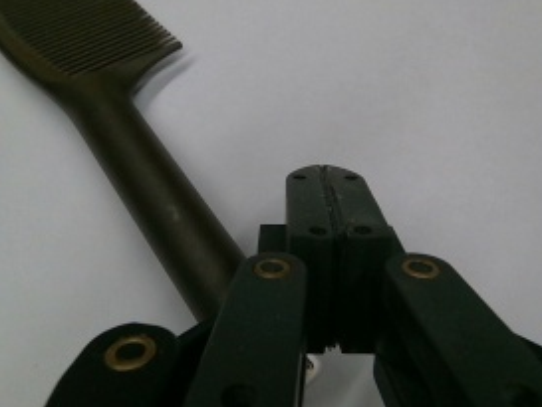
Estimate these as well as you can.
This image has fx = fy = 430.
What's the range from the camera to point (215, 340)? (in millimetres) Format: JSON
=> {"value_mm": 56}
If I drew a straight line from point (390, 342) to point (227, 120), how long would it be? (in millimetres) Format: JSON
=> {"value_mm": 95}
depth of point (390, 342)
(in millimetres) Format: JSON
=> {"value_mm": 74}
If I'm looking through this camera, how far away is point (515, 199)? (in millimetres) Format: JSON
=> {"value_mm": 127}
Tell me the distance from the camera to point (467, 24). (in millimetres) Format: JSON
=> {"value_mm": 158}
Depth to point (110, 314), please. (in millimetres) Format: JSON
=> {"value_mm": 120}
Roughly how far is point (215, 340) from point (515, 199) in the actual scene? (in millimetres) Format: JSON
=> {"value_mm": 110}
Estimate the distance that separates point (467, 24) and point (110, 314). (in millimetres) Format: JSON
=> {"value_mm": 158}
